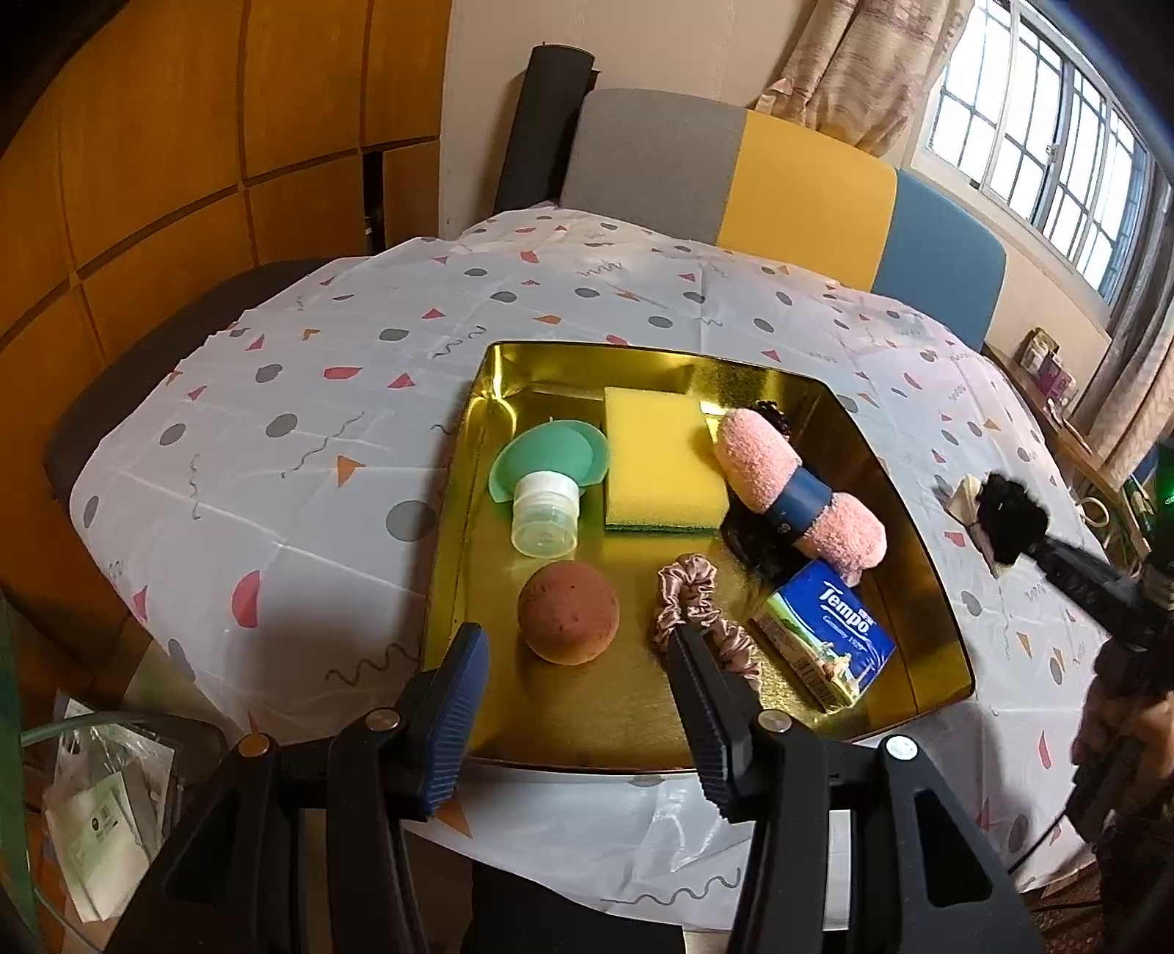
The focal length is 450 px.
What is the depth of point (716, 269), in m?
0.596
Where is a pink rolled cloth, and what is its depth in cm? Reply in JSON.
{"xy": [800, 500], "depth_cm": 23.1}
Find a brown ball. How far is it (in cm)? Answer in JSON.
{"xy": [567, 613], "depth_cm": 17.4}
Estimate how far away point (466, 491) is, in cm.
25.7
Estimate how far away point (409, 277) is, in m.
0.489
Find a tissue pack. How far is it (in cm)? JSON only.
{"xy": [826, 639], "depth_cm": 19.6}
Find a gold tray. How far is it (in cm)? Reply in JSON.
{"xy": [910, 529], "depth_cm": 22.9}
